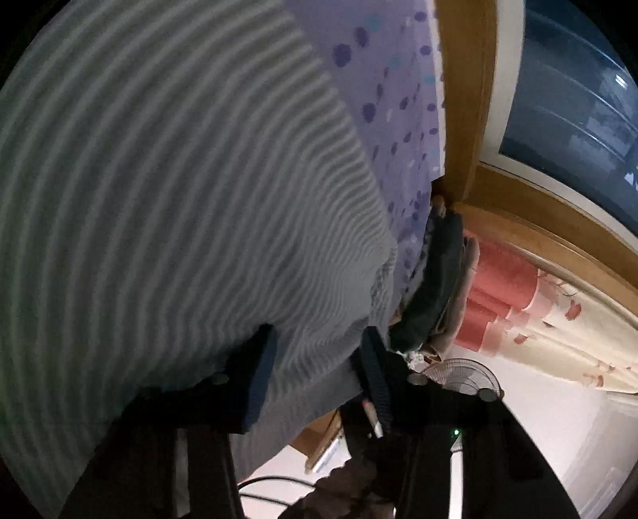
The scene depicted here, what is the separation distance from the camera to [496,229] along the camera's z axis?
37.6 cm
